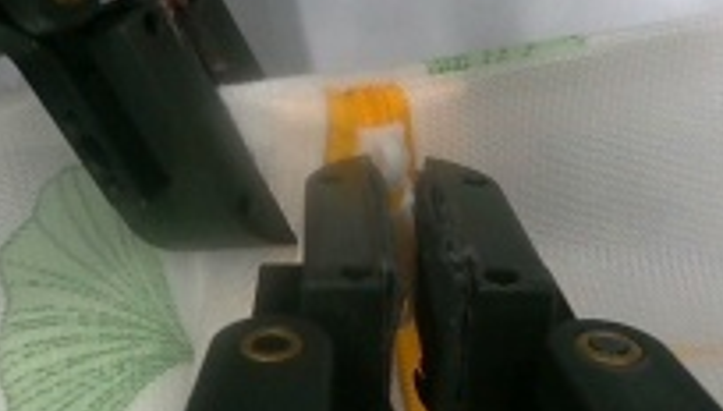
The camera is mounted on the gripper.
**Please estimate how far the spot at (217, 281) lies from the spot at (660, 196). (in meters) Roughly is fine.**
roughly 0.08 meters

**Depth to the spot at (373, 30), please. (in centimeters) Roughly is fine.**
roughly 16 centimeters

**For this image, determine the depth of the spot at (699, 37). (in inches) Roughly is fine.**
roughly 6 inches

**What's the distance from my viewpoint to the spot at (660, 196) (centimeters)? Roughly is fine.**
roughly 15 centimeters

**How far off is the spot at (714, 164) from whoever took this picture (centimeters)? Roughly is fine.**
roughly 15 centimeters

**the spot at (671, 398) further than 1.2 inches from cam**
yes

